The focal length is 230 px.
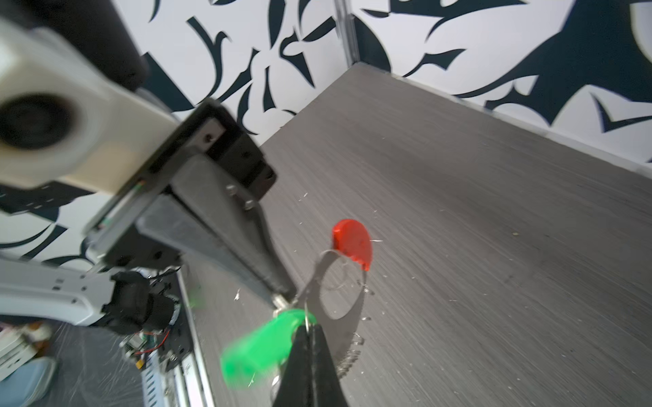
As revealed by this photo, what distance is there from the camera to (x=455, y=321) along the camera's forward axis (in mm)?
320

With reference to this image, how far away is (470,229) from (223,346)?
0.472m

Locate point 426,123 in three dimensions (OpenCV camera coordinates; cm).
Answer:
(25.2, -17.0, 49.9)

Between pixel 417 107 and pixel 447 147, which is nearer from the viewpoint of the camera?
pixel 447 147

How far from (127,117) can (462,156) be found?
1.637 feet

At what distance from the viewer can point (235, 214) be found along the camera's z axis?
0.376ft

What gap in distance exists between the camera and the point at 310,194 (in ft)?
1.696

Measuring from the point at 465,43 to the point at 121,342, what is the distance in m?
0.911

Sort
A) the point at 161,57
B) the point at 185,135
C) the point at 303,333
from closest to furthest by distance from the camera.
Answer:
the point at 303,333
the point at 185,135
the point at 161,57

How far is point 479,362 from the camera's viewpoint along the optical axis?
0.957ft

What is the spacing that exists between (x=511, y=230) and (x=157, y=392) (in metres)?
0.661

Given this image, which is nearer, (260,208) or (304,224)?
(260,208)

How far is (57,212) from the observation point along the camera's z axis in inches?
21.49

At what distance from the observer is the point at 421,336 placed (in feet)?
1.065

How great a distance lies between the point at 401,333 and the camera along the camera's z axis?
33.5cm

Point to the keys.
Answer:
(260, 348)

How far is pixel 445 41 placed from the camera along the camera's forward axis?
473 mm

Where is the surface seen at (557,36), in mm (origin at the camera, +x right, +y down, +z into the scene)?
(368, -238, 341)
